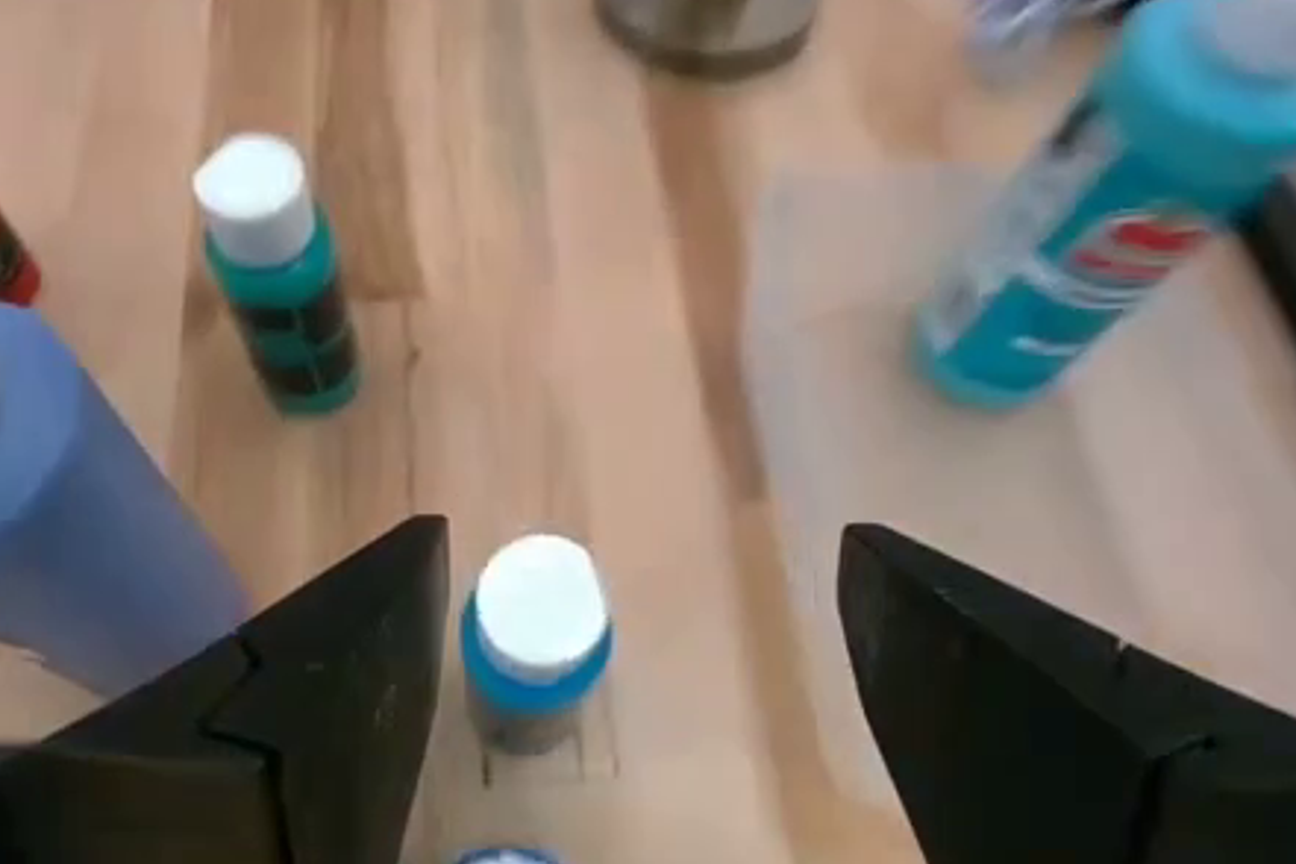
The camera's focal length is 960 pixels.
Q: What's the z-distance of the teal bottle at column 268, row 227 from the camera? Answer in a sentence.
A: From the viewpoint of this photo, the teal bottle at column 268, row 227 is 23.4 cm away.
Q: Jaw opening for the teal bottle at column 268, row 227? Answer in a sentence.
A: The physical width of the teal bottle at column 268, row 227 comes out to 3.0 cm.
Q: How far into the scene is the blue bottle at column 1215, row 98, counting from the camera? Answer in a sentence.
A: The distance from the camera to the blue bottle at column 1215, row 98 is 21.2 cm.
